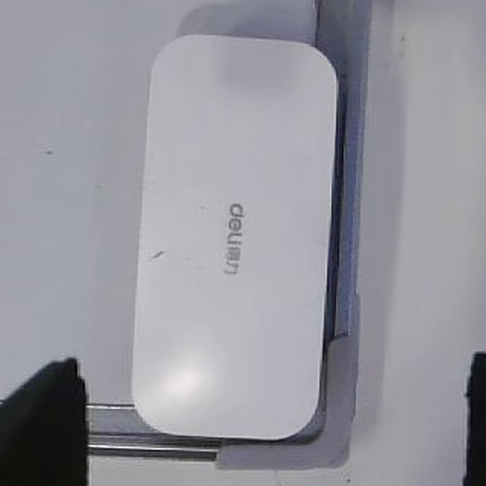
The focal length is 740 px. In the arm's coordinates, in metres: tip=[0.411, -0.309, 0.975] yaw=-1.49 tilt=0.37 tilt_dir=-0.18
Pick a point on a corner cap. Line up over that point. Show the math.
Corner cap: pixel (342, 397)
Spot straight below the gripper: (229, 301)
Error right in the picture ≈ 0.042 m
Error up in the picture ≈ -0.039 m
Picture right, in the arm's axes = (cos(yaw), sin(yaw)) = (cos(-1.49), sin(-1.49)) = (0.081, -0.997)
Picture up, in the arm's axes = (-sin(yaw), cos(yaw)) = (0.997, 0.081)
Move = error right * picture right + error up * picture up = 0.042 * (0.081, -0.997) + (-0.039) * (0.997, 0.081) = (-0.035, -0.045) m
Target = tip + move = (0.411, -0.309) + (-0.035, -0.045) = (0.376, -0.354) m
Distance to move = sqrt((-0.035)^2 + (-0.045)^2) = 0.057 m
Lined up already (within 0.02 m)? 0.057 >= 0.02, so no
